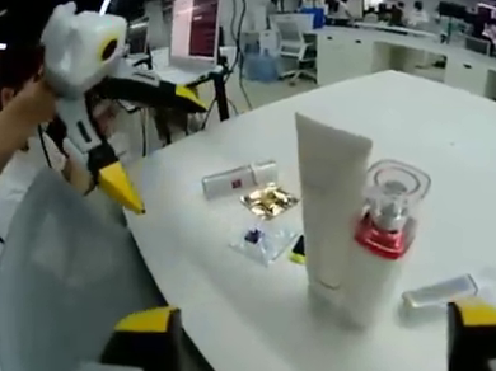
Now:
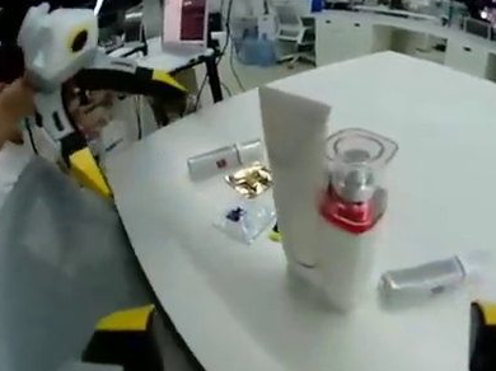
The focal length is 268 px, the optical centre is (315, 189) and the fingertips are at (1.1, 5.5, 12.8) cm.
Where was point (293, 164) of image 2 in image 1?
[328, 193]
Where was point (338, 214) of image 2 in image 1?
[372, 239]
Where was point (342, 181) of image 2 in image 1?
[379, 210]
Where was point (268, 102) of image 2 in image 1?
[307, 133]
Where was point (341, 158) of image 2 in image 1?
[381, 189]
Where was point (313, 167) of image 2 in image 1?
[349, 196]
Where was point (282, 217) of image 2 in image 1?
[312, 242]
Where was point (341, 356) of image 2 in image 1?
[360, 369]
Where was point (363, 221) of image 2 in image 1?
[396, 248]
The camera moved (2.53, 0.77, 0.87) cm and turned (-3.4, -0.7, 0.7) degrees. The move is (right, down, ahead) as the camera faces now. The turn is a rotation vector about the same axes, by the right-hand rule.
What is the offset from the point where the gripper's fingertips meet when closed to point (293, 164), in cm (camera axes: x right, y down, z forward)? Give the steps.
Same point in image 1: (328, 193)
Lens distortion: small
Corrected for the turn = (328, 193) rotated by (3.4, 0.7, -0.7) degrees = (331, 177)
Shift in x = 331 - 293 = 38 px
Pixels from centre = 331 - 315 = 16 px
Depth = (focal length * move right - pixels from centre * move ahead) / shift = (268 * 2.53 - 16 * 0.87) / 38 = (678.04 - 13.92) / 38 = 664.12 / 38 = 17.5 cm
Right of the camera = (x - centre x) * depth / focal length = (293 - 315) * 17.5 / 268 = -1.4 cm
Down from the camera = (y - centre y) * depth / focal length = (164 - 189) * 17.5 / 268 = -1.6 cm
From the fingertips = (right, down, depth) - fingertips = (-1.4, -1.6, 17.5) - (1.1, 5.5, 12.8) = (-2.5, -7.1, 4.7) cm
Between the fingers? no
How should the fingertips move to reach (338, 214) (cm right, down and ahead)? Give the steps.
Same point in image 1: (372, 239)
Lens distortion: small
Corrected for the turn = (372, 239) rotated by (3.4, 0.7, -0.7) degrees = (375, 222)
Shift in x = 375 - 338 = 37 px
Pixels from centre = 375 - 315 = 60 px
Depth = (focal length * move right - pixels from centre * move ahead) / shift = (268 * 2.53 - 60 * 0.87) / 37 = (678.04 - 52.2) / 37 = 625.84 / 37 = 16.9 cm
Right of the camera = (x - centre x) * depth / focal length = (338 - 315) * 16.9 / 268 = 1.5 cm
Down from the camera = (y - centre y) * depth / focal length = (214 - 189) * 16.9 / 268 = 1.6 cm
From the fingertips = (right, down, depth) - fingertips = (1.5, 1.6, 16.9) - (1.1, 5.5, 12.8) = (0.4, -3.9, 4.1) cm
Between the fingers? no
